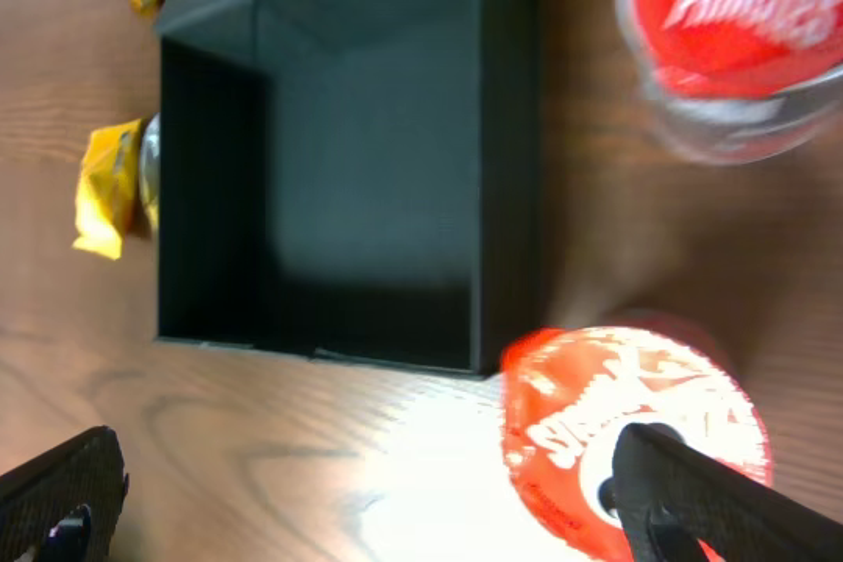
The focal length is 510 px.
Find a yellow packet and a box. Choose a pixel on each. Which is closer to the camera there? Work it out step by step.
Yellow packet: pixel (106, 184), depth ~ 40.5 cm
Box: pixel (353, 184), depth ~ 30.9 cm
Depths: 30.9 < 40.5
Answer: box
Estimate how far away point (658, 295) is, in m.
0.225
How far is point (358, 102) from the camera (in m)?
0.307
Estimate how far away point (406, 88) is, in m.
0.289
